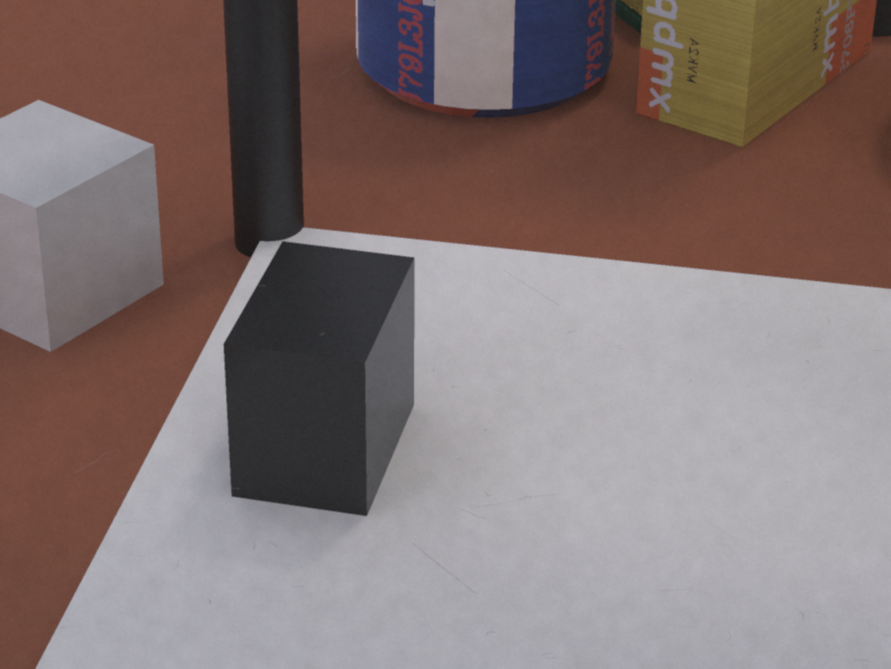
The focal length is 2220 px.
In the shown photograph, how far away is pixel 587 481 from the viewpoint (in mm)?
550

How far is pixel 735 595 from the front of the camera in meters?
0.51

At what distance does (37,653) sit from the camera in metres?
0.50

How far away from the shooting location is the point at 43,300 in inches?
23.63

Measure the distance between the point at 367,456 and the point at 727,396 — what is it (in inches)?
4.22

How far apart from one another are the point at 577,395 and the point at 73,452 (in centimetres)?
13.1

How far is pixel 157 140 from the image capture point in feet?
2.34

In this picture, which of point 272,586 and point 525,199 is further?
point 525,199

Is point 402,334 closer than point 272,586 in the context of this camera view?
No

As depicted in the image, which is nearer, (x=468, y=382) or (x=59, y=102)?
(x=468, y=382)

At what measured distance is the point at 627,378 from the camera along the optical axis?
0.59 metres

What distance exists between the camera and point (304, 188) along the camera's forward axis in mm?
688

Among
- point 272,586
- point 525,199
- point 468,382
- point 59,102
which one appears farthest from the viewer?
point 59,102

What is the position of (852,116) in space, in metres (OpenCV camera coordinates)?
(0.134, -0.072, 0.733)

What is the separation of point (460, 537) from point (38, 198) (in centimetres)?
15.1

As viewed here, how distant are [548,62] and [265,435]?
0.756 ft

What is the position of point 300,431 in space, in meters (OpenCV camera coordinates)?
(-0.034, 0.023, 0.528)

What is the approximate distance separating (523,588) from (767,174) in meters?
0.23

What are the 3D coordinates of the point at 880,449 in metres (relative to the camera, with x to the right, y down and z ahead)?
(0.110, 0.029, 0.563)

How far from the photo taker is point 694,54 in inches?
27.84

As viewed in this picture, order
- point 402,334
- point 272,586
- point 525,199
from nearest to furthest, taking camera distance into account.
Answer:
point 272,586 < point 402,334 < point 525,199

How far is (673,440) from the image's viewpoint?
565mm
